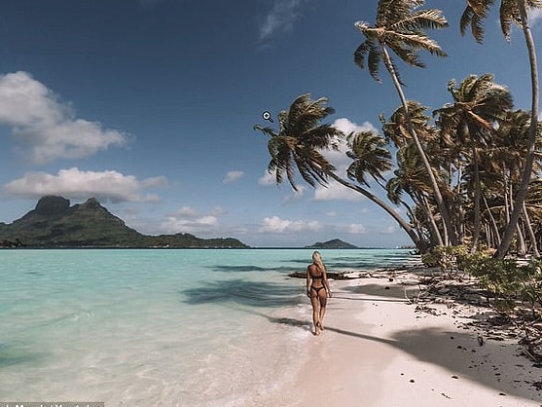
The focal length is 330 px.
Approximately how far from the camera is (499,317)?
7.52 meters

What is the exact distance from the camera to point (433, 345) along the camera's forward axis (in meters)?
6.46

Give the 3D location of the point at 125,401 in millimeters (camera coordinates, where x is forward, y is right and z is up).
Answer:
(5026, -2210, -2994)

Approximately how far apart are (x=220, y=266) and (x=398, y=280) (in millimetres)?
22947

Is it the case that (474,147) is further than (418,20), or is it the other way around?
(474,147)

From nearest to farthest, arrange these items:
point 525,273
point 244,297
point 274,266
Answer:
point 525,273 → point 244,297 → point 274,266

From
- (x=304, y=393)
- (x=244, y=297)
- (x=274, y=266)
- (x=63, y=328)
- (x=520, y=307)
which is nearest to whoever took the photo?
(x=304, y=393)

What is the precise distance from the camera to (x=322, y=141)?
70.9ft

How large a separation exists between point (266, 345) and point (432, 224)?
49.6 ft

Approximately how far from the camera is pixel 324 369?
5.66 m

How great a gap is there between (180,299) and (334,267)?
1935 cm

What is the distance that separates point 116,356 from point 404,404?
18.6 ft

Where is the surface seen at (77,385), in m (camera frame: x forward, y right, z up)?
(5.69, -3.33, -3.12)

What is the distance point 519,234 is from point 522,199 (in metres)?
24.2

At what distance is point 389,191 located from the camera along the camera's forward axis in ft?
85.2

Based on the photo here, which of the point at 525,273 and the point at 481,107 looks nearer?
the point at 525,273

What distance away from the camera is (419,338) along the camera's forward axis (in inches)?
274

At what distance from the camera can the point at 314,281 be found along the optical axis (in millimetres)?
8008

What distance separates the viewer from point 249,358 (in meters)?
6.58

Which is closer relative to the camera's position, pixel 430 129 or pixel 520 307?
pixel 520 307

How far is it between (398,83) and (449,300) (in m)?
10.2

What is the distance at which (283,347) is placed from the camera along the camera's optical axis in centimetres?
713

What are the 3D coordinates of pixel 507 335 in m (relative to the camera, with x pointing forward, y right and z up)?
(6.46, 4.48, -2.50)
